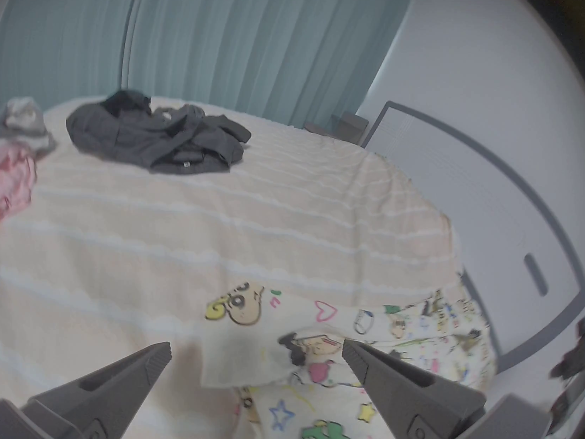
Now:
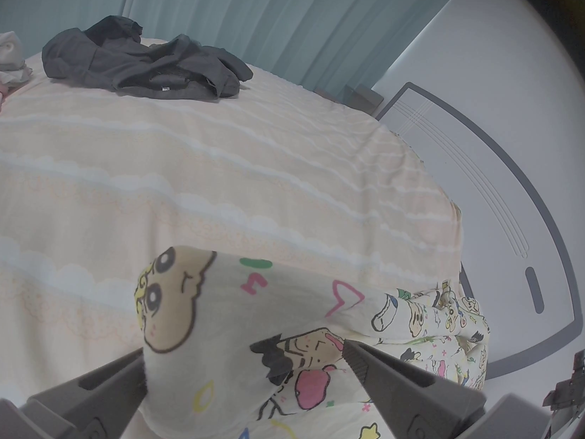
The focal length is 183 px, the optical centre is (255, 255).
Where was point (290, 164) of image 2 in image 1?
[292, 220]
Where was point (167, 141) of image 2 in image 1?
[203, 218]
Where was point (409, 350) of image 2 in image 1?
[394, 350]
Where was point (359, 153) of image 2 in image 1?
[350, 188]
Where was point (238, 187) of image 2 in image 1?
[258, 249]
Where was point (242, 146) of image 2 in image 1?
[255, 212]
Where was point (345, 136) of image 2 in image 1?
[336, 174]
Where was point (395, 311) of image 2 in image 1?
[373, 321]
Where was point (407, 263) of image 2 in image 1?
[399, 280]
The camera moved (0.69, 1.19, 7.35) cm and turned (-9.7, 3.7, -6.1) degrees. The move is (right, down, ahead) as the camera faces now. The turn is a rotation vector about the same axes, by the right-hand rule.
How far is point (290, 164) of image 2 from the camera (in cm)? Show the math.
In image 1: (292, 220)
Lens distortion: too large to triangulate
Depth by eye: about 21.2 cm
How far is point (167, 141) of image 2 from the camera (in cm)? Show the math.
In image 1: (203, 218)
Lens distortion: too large to triangulate
Depth by eye: about 14.5 cm
